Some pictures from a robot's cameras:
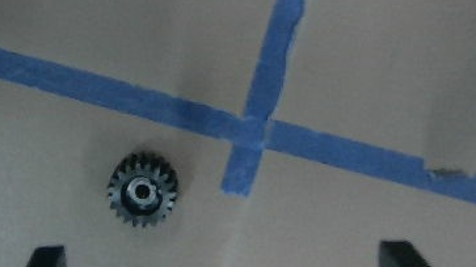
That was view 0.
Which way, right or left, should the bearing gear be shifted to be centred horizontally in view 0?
right
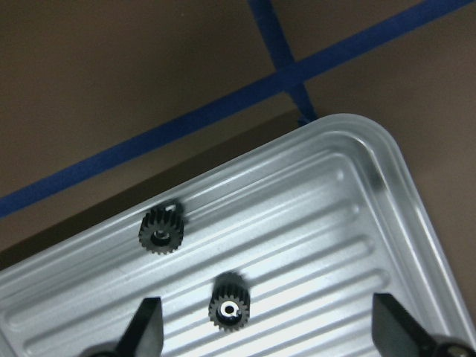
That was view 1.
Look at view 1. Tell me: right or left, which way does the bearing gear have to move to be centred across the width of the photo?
right
